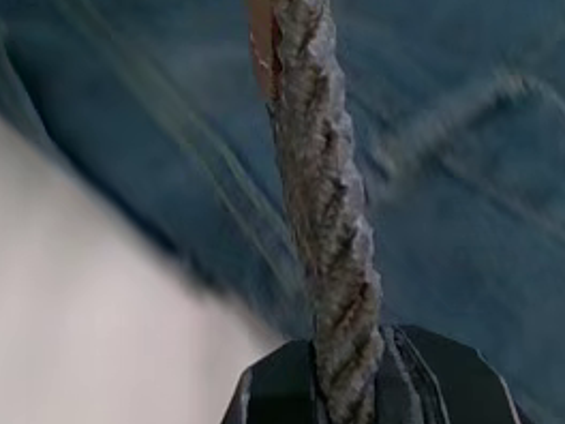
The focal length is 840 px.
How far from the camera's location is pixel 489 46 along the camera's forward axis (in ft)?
0.97

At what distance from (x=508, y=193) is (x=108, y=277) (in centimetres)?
12.4

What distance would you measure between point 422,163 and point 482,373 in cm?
18.7

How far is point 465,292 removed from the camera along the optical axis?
228 mm

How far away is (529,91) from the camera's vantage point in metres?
0.28

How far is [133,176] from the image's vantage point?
0.28 metres

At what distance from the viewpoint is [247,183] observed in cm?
26.1

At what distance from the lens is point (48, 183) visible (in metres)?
0.28

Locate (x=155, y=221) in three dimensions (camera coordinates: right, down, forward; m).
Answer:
(-0.040, 0.003, 0.262)

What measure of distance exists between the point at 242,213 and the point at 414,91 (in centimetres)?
7.5

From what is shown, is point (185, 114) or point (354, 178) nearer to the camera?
point (354, 178)

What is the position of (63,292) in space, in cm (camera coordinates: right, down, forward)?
(-6.8, 2.5, 25.5)

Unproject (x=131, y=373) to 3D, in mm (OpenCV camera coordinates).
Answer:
(-43, 46, 231)

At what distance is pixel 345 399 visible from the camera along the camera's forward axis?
0.07 metres

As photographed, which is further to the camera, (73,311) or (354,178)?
(73,311)

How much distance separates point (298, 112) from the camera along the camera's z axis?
0.08m

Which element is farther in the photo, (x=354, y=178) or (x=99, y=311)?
(x=99, y=311)

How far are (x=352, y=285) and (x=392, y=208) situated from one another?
17.6cm

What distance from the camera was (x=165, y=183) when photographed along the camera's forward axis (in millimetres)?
271
